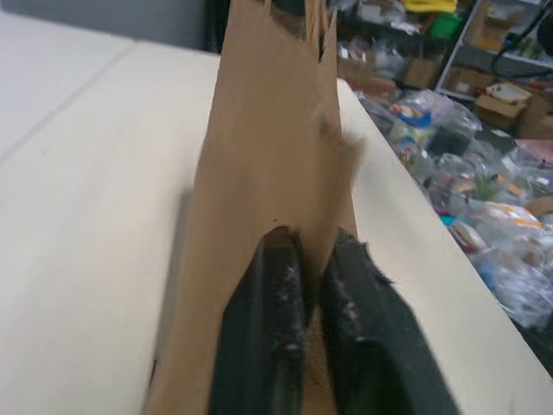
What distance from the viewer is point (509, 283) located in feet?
3.062

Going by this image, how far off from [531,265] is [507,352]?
38.05 inches

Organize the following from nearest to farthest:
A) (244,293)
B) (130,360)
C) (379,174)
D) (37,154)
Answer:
(244,293) → (130,360) → (37,154) → (379,174)

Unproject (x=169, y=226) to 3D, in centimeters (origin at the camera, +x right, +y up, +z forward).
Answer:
(-7.7, -1.2, 24.6)

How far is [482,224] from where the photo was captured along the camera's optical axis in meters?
1.111

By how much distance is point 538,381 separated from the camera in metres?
0.211

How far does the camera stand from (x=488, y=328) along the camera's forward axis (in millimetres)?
236

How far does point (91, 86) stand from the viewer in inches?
15.79

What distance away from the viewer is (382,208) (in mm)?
324

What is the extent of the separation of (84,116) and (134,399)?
0.966 ft

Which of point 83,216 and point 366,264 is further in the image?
point 83,216

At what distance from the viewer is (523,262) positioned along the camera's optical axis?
3.204ft

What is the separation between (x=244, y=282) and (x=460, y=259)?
0.897 feet

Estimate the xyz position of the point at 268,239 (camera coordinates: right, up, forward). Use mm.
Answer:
(-2, -7, 75)

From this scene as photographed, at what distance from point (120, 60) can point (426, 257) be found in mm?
482

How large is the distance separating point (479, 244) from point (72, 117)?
113.5 centimetres

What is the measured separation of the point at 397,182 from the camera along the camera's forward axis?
366mm

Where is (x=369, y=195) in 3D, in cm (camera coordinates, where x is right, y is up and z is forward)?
(9.2, 1.4, 33.8)

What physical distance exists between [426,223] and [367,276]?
279 mm

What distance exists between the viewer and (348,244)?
7.3cm

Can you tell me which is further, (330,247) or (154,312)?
(154,312)

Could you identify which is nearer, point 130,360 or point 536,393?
point 130,360

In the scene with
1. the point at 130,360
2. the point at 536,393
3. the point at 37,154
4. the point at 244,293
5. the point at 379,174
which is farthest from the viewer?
the point at 379,174
